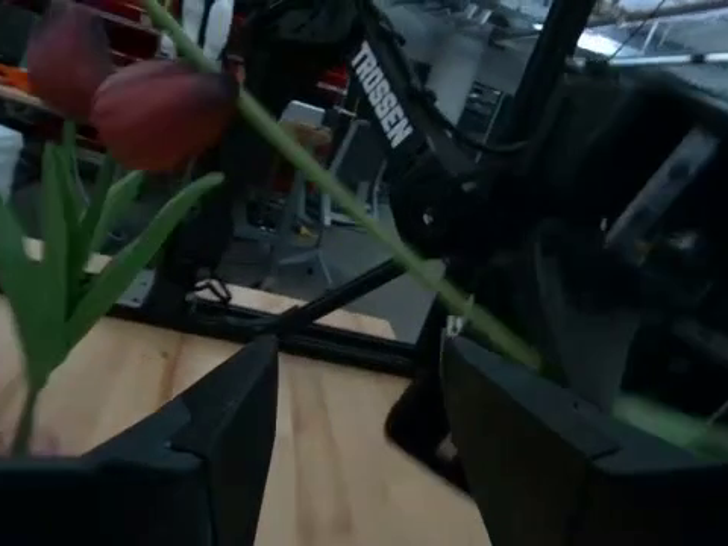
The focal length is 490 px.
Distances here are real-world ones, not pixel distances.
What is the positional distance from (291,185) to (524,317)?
3033 mm

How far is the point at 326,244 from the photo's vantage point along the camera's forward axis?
3.845m

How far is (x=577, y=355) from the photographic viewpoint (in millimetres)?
169

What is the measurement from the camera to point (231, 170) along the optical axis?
519mm

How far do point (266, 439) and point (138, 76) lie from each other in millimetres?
108

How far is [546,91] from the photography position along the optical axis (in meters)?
0.581

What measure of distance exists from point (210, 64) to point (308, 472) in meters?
0.409

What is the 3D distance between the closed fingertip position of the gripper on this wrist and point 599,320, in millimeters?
107

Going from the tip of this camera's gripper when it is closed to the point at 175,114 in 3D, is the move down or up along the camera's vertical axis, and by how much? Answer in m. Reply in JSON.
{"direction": "up", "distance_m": 0.065}

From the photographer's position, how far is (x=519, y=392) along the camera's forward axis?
0.080 m

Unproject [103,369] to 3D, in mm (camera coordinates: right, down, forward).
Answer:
(-276, 102, 497)

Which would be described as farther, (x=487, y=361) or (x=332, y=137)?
(x=332, y=137)

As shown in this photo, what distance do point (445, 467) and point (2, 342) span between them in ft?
1.580

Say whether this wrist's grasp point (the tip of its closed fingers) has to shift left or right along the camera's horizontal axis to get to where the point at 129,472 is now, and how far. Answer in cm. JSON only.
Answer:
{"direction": "left", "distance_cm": 1.9}

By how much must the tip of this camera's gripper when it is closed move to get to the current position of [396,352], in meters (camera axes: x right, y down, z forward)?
(0.046, 0.098, 0.625)

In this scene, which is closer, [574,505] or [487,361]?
[574,505]

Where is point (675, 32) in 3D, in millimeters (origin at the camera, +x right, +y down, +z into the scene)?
(2795, -2167, 4657)

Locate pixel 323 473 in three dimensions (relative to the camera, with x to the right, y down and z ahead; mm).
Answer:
(-40, 195, 472)

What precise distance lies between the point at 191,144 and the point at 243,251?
316.4cm

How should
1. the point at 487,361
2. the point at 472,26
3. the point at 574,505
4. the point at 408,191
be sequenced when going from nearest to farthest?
the point at 574,505
the point at 487,361
the point at 408,191
the point at 472,26

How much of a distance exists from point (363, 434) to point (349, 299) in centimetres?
17.6

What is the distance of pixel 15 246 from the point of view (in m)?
0.193

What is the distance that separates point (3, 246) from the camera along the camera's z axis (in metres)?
0.191

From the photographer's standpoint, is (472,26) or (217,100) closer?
(217,100)

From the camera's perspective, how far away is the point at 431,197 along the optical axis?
0.300 metres

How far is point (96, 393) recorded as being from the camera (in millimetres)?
460

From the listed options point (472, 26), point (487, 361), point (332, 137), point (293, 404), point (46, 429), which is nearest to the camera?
point (487, 361)
